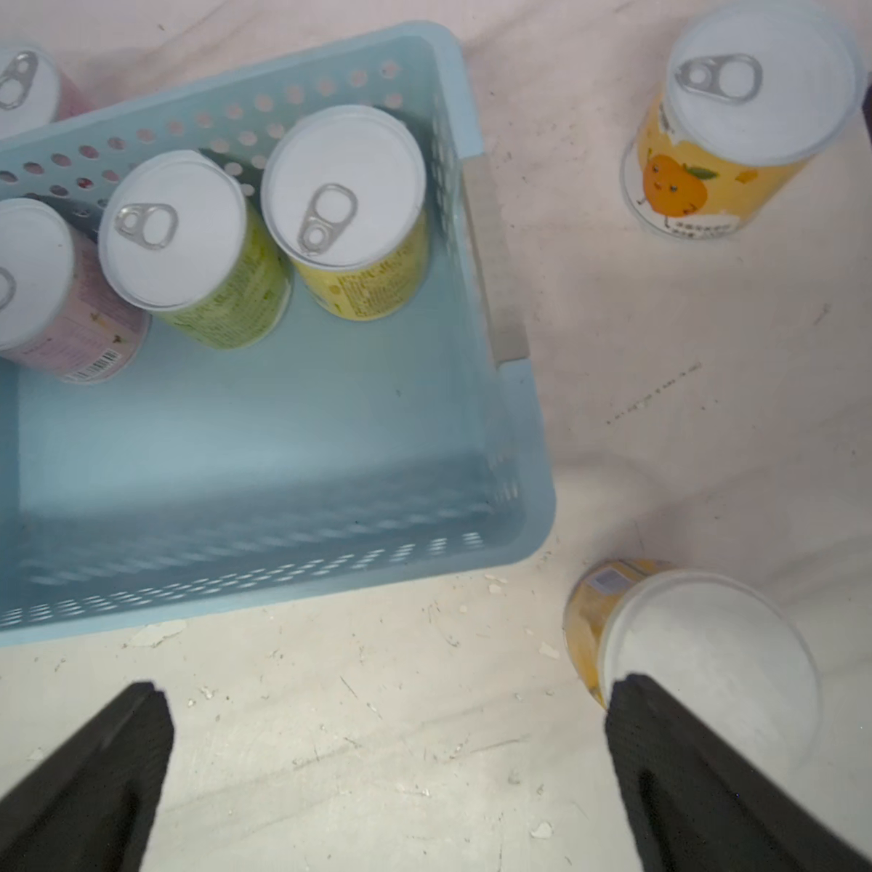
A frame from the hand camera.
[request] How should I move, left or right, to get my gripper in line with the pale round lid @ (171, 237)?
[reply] left
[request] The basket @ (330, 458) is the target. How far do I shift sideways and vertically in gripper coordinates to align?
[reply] 30 millimeters left, 46 millimeters down
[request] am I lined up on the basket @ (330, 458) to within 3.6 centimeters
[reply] no
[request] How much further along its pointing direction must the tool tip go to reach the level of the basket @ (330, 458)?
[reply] 167 millimeters
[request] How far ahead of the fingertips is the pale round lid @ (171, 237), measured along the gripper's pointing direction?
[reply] 181 millimeters
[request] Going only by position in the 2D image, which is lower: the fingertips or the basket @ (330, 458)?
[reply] the fingertips
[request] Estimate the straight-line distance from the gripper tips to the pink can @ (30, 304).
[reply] 246 millimeters
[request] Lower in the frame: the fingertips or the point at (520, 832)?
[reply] the point at (520, 832)
